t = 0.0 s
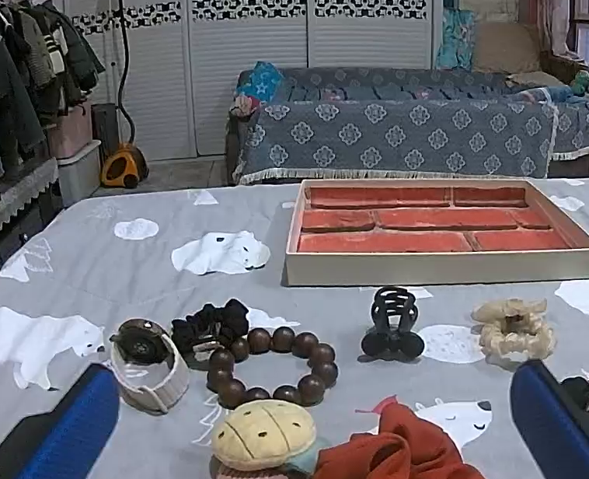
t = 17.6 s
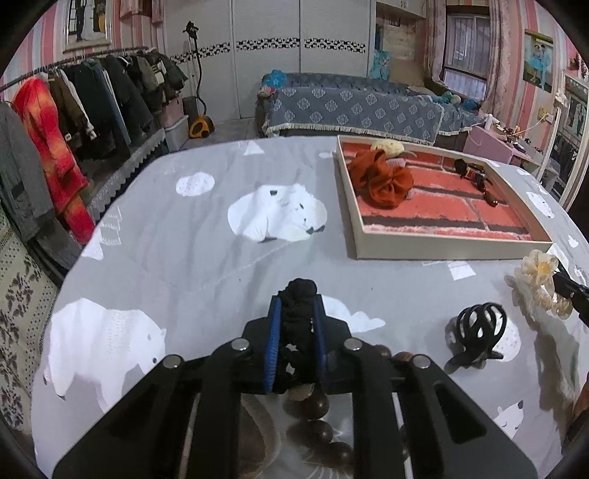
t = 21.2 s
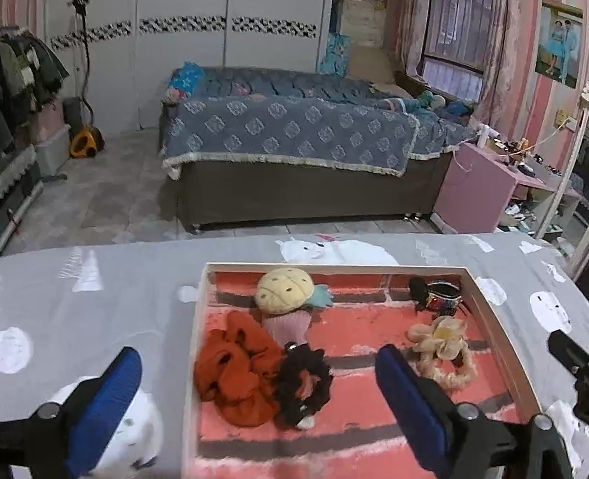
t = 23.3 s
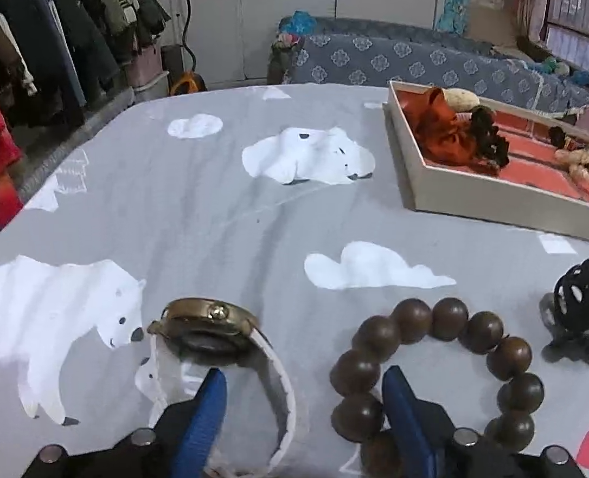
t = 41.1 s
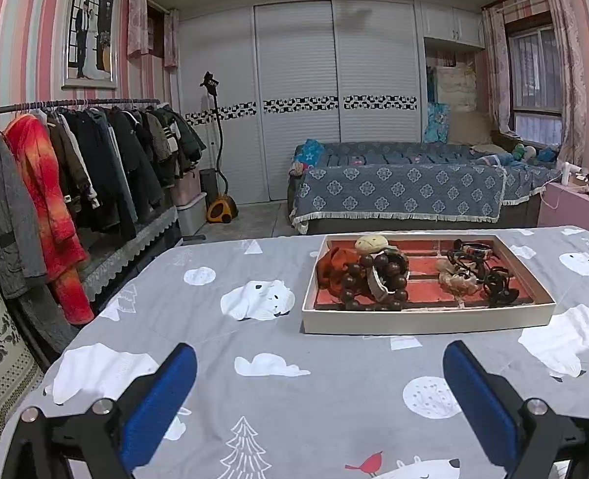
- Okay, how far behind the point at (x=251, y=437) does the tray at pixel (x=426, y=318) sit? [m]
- Around 0.09 m
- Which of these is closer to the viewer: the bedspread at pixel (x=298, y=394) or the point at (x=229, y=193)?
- The bedspread at pixel (x=298, y=394)
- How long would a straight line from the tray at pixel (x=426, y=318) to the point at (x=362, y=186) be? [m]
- Around 1.38 m
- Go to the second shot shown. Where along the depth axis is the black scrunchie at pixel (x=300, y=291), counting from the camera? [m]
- Around 0.12 m
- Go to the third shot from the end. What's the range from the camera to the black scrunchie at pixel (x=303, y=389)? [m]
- Around 0.21 m
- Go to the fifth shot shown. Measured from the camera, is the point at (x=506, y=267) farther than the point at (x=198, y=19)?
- No
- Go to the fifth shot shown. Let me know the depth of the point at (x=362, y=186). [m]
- Around 1.61 m
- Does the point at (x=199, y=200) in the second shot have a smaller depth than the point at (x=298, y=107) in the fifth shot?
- Yes
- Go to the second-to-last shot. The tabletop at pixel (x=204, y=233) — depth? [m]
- Around 0.20 m
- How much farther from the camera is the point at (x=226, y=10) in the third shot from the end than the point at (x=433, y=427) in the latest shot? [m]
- 2.22 m
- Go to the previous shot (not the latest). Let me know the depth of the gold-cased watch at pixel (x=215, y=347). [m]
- Around 0.13 m
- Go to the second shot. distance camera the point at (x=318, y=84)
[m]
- Around 2.42 m
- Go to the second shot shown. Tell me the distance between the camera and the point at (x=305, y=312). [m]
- Around 0.11 m
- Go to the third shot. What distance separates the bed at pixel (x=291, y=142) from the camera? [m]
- Around 1.42 m
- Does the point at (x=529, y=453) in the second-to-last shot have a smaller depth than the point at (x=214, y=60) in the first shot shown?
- Yes
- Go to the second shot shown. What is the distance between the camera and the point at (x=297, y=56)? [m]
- Around 2.40 m
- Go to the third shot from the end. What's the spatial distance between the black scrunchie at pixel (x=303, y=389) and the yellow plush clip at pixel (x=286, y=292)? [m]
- Around 0.09 m
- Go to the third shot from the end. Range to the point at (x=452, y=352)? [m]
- Around 0.26 m
